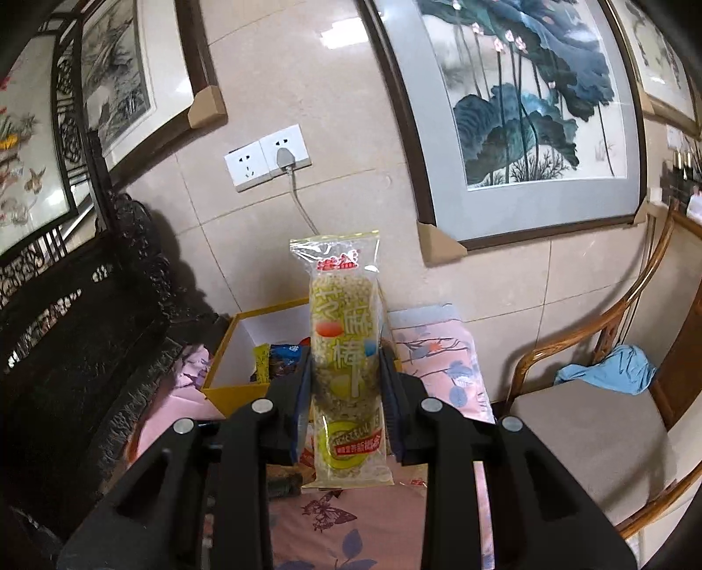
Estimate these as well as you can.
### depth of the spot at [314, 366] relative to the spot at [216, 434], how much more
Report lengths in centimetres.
4.6cm

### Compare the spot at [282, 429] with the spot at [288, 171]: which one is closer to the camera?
the spot at [282, 429]

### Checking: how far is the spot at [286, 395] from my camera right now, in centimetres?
8.3cm

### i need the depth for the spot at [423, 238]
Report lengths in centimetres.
50.8cm

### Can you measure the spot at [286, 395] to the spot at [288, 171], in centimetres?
48.0cm

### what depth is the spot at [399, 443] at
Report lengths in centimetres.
6.5cm

